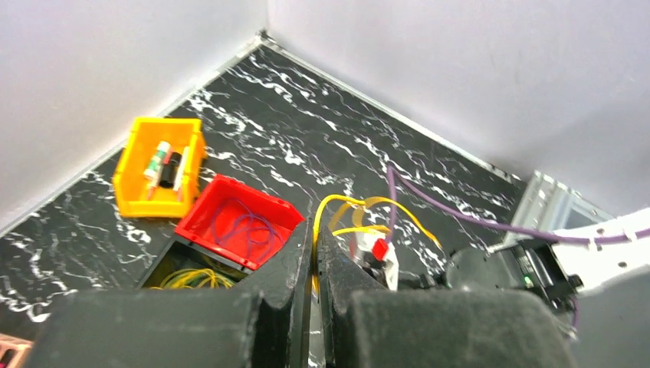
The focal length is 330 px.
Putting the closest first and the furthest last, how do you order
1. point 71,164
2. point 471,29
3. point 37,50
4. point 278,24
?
1. point 37,50
2. point 471,29
3. point 71,164
4. point 278,24

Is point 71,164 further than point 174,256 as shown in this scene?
Yes

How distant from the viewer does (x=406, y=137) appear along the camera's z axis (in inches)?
28.96

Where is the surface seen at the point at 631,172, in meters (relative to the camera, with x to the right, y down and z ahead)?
(0.558, -0.027, 0.584)

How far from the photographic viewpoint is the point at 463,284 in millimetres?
314

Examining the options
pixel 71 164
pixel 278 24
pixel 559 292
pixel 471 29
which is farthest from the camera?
pixel 278 24

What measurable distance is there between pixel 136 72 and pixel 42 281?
1.311 ft

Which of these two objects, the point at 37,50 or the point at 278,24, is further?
the point at 278,24

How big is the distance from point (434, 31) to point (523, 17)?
5.77 inches

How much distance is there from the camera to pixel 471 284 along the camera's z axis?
31.3 centimetres

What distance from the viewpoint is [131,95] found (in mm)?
651

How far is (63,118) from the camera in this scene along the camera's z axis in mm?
566

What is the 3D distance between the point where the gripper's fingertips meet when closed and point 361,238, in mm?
249

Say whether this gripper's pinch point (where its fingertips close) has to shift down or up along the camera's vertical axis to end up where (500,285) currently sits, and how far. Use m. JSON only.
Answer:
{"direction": "down", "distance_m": 0.075}

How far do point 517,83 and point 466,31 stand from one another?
0.132 metres

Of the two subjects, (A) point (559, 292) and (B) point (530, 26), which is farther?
(B) point (530, 26)

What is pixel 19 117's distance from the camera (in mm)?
513

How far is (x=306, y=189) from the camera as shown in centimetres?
64.9

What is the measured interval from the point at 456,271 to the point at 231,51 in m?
0.740

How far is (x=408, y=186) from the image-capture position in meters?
0.670

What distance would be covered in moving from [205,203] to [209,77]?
1.237 feet

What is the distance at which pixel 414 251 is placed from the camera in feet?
1.966

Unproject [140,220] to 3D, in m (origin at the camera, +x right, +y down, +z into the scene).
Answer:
(-0.321, 0.060, 0.592)

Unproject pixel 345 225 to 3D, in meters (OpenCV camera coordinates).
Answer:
(0.049, 0.071, 0.616)

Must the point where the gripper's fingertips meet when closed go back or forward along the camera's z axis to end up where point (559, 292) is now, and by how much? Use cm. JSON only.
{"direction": "forward", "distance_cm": 18.8}

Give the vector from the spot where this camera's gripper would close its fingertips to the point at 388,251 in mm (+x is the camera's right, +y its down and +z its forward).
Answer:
(77, 51, 207)

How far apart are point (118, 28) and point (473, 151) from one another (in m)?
0.744
